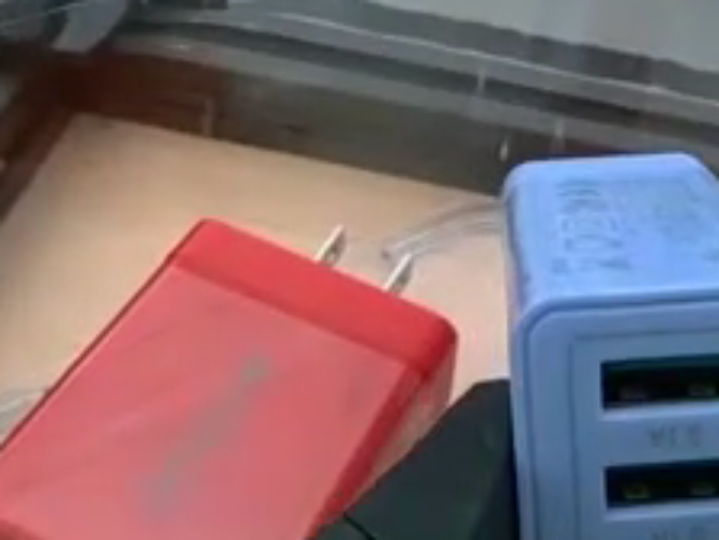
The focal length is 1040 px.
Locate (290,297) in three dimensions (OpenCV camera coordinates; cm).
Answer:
(-0.9, 0.4, 16.1)

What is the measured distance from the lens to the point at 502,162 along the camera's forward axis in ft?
0.690

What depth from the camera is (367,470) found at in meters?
0.146

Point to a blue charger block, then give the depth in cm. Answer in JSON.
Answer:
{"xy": [666, 451], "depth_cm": 8.3}

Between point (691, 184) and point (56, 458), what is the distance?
0.291 ft

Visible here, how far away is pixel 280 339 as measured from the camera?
15.7cm

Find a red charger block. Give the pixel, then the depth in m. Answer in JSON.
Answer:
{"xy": [194, 422], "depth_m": 0.148}

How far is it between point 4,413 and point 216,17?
3.48 inches

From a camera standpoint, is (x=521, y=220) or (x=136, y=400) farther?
(x=136, y=400)

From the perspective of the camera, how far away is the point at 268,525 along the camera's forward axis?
0.139 m

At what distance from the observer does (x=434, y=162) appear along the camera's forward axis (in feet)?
0.702

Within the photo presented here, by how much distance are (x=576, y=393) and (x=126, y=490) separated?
77 mm

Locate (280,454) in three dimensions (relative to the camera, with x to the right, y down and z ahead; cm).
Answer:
(-1.0, 2.5, 14.5)

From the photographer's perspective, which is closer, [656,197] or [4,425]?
[656,197]

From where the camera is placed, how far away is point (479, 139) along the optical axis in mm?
209

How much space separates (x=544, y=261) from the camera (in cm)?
9.3

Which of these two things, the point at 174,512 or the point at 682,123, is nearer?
the point at 174,512

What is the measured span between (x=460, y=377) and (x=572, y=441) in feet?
0.338

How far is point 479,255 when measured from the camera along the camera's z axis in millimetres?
205
